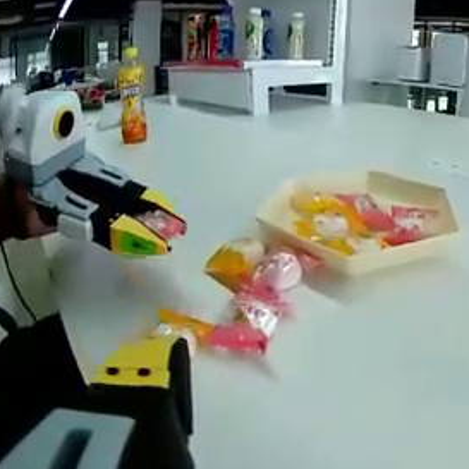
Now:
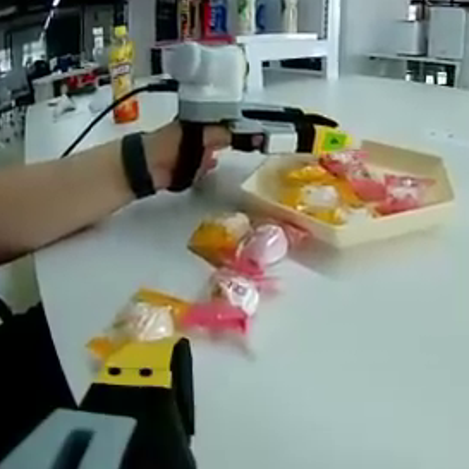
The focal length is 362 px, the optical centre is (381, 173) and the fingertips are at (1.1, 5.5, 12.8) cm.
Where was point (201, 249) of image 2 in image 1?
[219, 275]
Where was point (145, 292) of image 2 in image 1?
[166, 313]
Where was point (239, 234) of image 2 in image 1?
[255, 261]
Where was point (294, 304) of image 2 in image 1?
[310, 330]
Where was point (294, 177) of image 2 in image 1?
[306, 207]
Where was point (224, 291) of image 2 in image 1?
[245, 315]
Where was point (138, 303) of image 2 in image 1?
[160, 324]
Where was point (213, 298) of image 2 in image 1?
[235, 321]
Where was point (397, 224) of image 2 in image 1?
[405, 253]
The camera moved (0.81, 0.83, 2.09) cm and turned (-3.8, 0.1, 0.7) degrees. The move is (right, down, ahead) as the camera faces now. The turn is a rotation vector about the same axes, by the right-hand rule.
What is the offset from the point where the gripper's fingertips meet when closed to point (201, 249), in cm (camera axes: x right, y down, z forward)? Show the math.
Same point in image 1: (219, 275)
Lens distortion: too large to triangulate
Depth ≈ 26.6 cm
Right of the camera ≈ -14.8 cm
Down from the camera ≈ 6.3 cm
From the fingertips = (right, down, depth) − fingertips = (-14.8, 6.3, 26.6) − (1.1, 5.5, 12.8) = (-15.9, 0.8, 13.8) cm
If I closed now, would that point be between the fingertips? no
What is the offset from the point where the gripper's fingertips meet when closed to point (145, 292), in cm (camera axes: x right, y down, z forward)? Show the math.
Same point in image 1: (166, 313)
Lens distortion: too large to triangulate
Depth ≈ 20.0 cm
Right of the camera ≈ -16.3 cm
Down from the camera ≈ 8.2 cm
From the fingertips = (right, down, depth) − fingertips = (-16.3, 8.2, 20.0) − (1.1, 5.5, 12.8) = (-17.4, 2.7, 7.2) cm
If I closed now, would that point be between the fingertips? no
